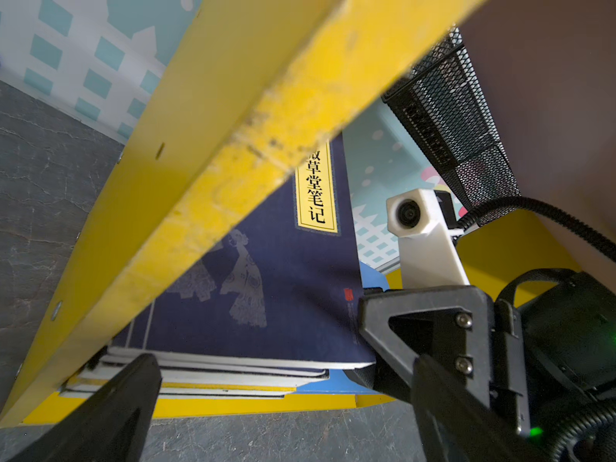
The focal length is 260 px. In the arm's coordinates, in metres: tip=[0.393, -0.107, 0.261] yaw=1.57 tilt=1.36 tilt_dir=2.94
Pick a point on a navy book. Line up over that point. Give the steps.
Navy book: pixel (261, 305)
Going straight down, the gripper lands at: (75, 457)
Error right in the picture ≈ 0.004 m
Error up in the picture ≈ 0.035 m
Picture right, in the arm's axes = (cos(yaw), sin(yaw)) = (cos(1.57), sin(1.57)) = (0.001, 1.000)
Picture up, in the arm's axes = (-sin(yaw), cos(yaw)) = (-1.000, 0.001)
Move = error right × picture right + error up × picture up = 0.004 × (0.001, 1.000) + 0.035 × (-1.000, 0.001) = (-0.035, 0.004) m
New position = tip + move = (0.393, -0.107) + (-0.035, 0.004) = (0.358, -0.103) m
Length of the move = √((-0.035)² + 0.004²) = 0.035 m
Lined up before moving (within 0.02 m)? 0.035 ≥ 0.02, so no
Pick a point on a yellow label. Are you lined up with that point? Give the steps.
Yellow label: pixel (315, 188)
Going straight down, the gripper lands at: (75, 457)
Error right in the picture ≈ 0.029 m
Error up in the picture ≈ 0.126 m
Picture right, in the arm's axes = (cos(yaw), sin(yaw)) = (cos(1.57), sin(1.57)) = (0.001, 1.000)
Picture up, in the arm's axes = (-sin(yaw), cos(yaw)) = (-1.000, 0.001)
Move = error right × picture right + error up × picture up = 0.029 × (0.001, 1.000) + 0.126 × (-1.000, 0.001) = (-0.126, 0.029) m
New position = tip + move = (0.393, -0.107) + (-0.126, 0.029) = (0.267, -0.078) m
Length of the move = √((-0.126)² + 0.029²) = 0.129 m
Lined up (within 0.02 m)? 0.129 ≥ 0.02, so no
